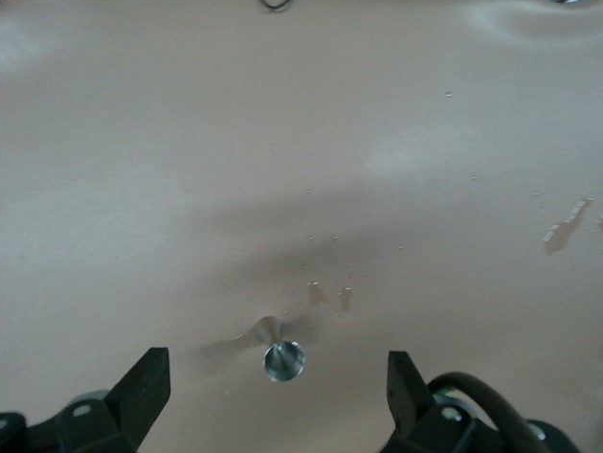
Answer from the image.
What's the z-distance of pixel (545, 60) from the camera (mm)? Roughly 642 millimetres
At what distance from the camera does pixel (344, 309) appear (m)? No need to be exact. Roughly 0.56 metres
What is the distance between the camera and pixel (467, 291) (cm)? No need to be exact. Roughly 62 centimetres
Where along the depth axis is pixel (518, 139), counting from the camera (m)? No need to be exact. Roughly 0.63 metres
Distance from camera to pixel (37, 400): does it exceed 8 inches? Yes
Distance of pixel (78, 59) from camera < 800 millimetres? Yes
